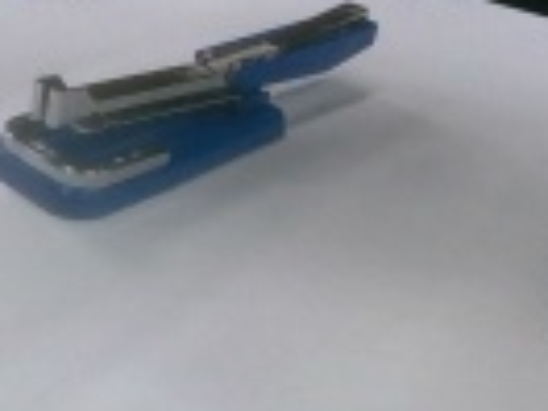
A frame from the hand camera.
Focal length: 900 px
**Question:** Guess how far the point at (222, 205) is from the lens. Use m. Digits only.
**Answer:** 0.348

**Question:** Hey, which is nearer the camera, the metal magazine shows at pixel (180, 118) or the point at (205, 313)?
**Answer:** point at (205, 313)

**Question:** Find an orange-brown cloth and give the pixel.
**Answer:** no orange-brown cloth in this image

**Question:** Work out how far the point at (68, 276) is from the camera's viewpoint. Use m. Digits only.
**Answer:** 0.285

